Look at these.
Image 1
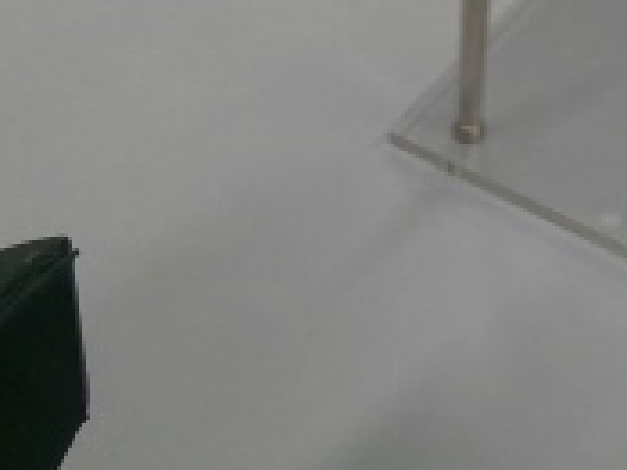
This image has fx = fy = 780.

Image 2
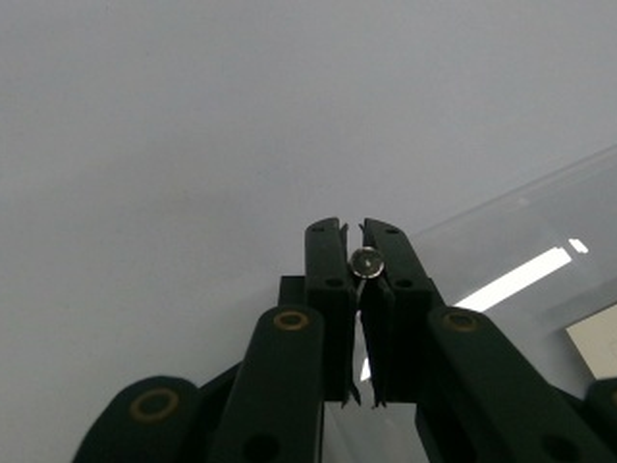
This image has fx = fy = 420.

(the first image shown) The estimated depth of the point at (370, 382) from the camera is 0.161 metres.
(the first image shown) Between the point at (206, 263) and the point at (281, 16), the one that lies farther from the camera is the point at (281, 16).
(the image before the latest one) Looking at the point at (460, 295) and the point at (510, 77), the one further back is the point at (510, 77).
